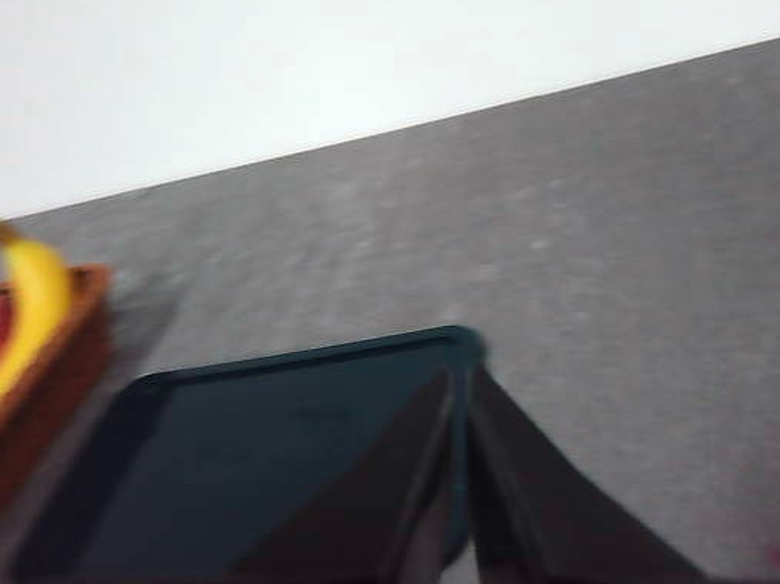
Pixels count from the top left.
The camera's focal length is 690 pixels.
In the pointing direction, the distance still to close between the jaws and the black tray seen at 260,449 is 231 mm.
The gripper is lined up with the black tray seen at 260,449 once it moves 115 mm left and 202 mm down.
